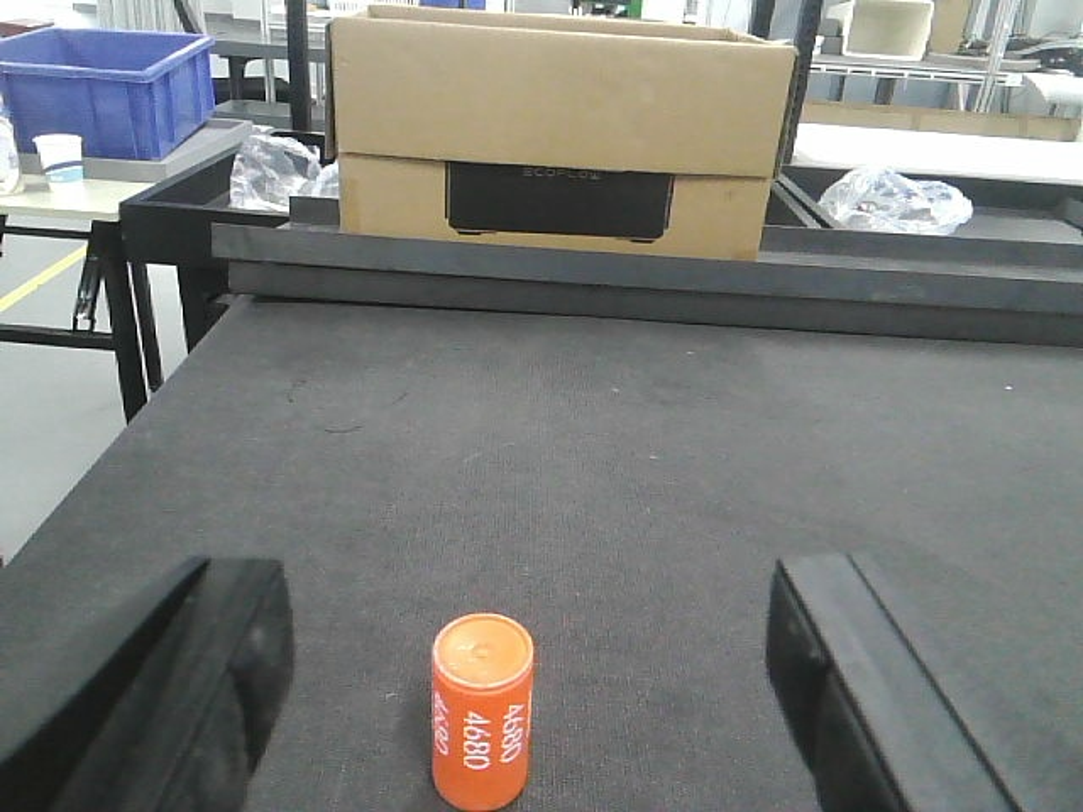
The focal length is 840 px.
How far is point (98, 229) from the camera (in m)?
1.30
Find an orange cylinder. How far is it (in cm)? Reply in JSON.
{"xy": [484, 709], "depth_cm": 35.5}
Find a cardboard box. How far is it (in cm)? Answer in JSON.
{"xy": [559, 127], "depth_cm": 84.1}
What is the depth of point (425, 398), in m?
0.73
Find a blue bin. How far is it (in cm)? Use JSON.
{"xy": [102, 83], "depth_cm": 133.2}
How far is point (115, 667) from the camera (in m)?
0.09
